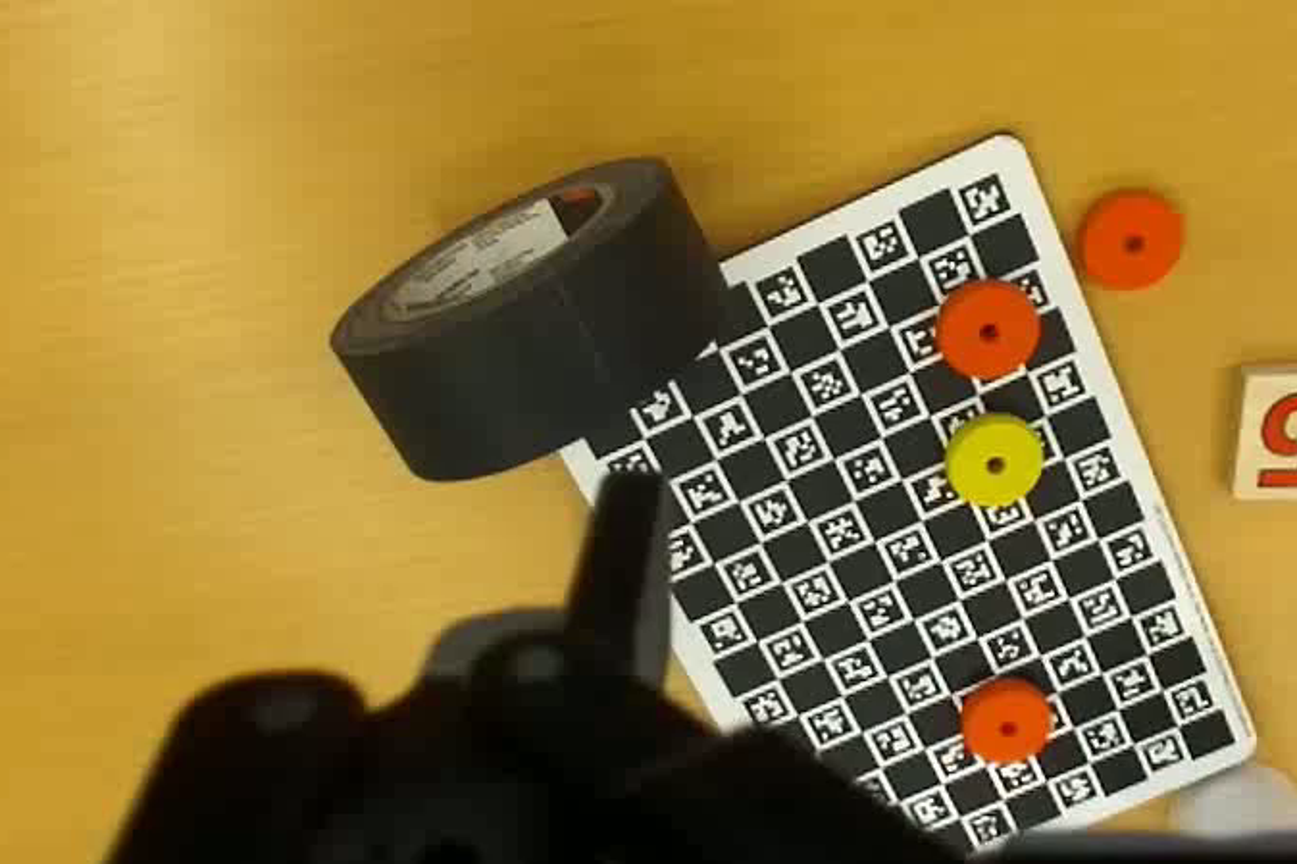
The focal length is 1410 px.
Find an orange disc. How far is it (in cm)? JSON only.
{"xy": [988, 328], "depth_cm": 51.9}
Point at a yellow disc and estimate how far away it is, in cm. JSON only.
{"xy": [997, 453], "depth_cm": 53.7}
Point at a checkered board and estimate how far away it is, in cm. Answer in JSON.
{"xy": [868, 593], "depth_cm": 55.8}
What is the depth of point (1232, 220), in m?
0.52
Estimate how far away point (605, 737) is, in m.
0.10
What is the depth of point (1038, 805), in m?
0.60
